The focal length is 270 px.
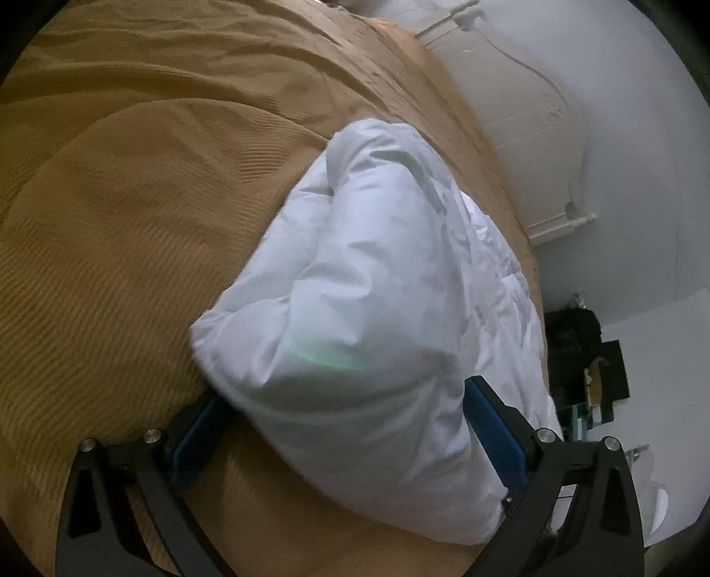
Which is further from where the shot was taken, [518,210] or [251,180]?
[518,210]

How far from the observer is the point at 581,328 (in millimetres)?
1182

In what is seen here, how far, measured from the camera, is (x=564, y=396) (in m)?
1.167

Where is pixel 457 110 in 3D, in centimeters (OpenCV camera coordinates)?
(42.3, -75.1, 85.3)

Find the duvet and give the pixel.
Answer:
[356, 288]

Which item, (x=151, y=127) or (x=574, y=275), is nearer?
(x=151, y=127)

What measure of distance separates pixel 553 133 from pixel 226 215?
5.195 feet

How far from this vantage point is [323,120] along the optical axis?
18.4 cm

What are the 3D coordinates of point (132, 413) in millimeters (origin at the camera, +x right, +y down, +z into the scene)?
(-75, 39, 65)

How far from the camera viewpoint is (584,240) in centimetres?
123.1

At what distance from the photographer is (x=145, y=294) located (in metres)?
0.078

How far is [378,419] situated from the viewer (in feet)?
0.279

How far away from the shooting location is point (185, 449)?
0.065m

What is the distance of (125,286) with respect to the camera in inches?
2.79

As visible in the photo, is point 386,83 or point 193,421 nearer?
point 193,421

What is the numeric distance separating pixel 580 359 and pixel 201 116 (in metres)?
1.764

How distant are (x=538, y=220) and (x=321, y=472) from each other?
168.3cm

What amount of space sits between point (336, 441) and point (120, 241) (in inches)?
4.17
